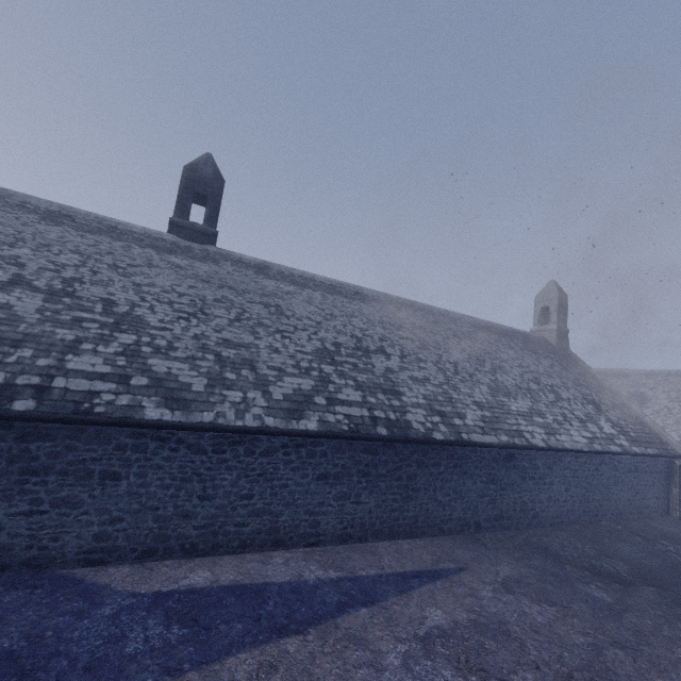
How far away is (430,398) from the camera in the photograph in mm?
11883

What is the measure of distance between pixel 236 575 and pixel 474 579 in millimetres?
5507

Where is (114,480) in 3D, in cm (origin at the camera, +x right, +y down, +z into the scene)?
(-459, 284, 691)

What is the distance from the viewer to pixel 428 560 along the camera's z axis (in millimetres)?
8766

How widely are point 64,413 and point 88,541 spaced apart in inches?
101

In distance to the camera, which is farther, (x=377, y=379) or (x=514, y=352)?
(x=514, y=352)

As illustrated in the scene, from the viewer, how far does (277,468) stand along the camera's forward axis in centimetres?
835

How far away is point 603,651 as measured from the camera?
6207 millimetres

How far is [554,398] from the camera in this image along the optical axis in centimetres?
1605

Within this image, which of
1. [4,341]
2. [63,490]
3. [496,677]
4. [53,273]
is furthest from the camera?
[53,273]

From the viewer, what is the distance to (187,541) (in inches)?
292

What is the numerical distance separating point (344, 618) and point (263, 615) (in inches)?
57.1

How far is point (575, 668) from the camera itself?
5.70 m

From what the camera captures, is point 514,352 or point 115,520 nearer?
point 115,520

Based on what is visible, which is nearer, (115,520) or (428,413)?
(115,520)

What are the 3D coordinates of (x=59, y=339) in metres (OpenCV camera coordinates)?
(-6.37, -0.01, 7.71)

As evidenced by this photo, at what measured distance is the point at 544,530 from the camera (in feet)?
39.7

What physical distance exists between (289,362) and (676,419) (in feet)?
101

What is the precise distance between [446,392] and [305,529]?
6.89 metres

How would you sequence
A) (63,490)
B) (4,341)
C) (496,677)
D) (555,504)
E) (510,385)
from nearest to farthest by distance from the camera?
(496,677) → (63,490) → (4,341) → (555,504) → (510,385)

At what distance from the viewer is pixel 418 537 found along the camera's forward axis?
32.9 ft

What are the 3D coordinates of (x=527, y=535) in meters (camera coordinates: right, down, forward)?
(6.23, 6.52, 11.37)

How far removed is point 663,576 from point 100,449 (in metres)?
15.0
